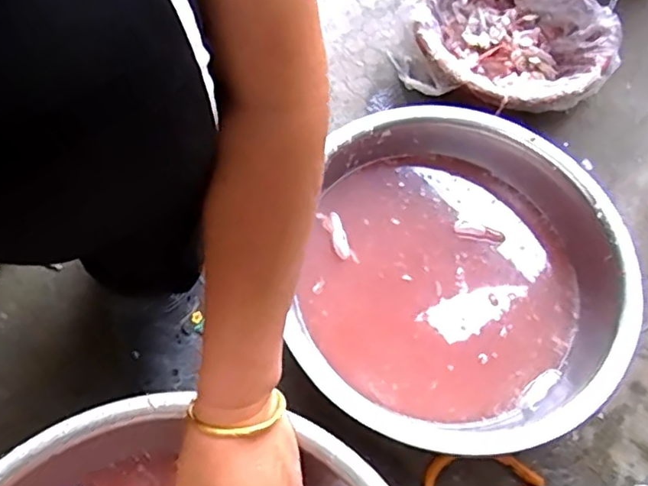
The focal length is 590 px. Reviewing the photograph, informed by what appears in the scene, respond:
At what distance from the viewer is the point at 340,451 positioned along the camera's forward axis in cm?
43.7

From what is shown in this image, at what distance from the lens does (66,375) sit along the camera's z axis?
21.25 inches

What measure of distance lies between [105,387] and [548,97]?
0.523m

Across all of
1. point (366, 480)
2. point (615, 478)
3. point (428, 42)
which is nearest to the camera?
point (366, 480)

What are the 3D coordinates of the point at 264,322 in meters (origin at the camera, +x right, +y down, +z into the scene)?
(-0.035, 0.046, 0.350)

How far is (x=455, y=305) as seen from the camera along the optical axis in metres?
0.561

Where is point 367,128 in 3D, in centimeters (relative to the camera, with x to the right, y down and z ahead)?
(4.4, -11.4, 58.1)

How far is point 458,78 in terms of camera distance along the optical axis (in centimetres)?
63.2

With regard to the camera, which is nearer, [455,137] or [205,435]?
[205,435]

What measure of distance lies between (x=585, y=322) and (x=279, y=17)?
0.439m

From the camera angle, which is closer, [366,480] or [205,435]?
[205,435]

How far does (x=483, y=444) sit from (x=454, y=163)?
29.1 cm

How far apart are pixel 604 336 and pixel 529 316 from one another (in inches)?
2.52

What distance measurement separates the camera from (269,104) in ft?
0.896

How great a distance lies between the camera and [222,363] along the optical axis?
0.372m

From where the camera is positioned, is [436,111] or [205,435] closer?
[205,435]

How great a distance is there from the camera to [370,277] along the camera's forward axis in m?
0.566

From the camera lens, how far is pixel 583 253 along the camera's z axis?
57.3 centimetres

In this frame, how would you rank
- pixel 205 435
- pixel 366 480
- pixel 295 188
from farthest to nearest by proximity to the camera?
pixel 366 480
pixel 205 435
pixel 295 188

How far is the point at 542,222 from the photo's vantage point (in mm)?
608

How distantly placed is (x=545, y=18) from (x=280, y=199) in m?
0.552

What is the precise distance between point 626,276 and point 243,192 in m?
0.375

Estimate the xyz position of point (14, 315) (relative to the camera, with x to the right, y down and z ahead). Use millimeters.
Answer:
(-299, 69, 570)
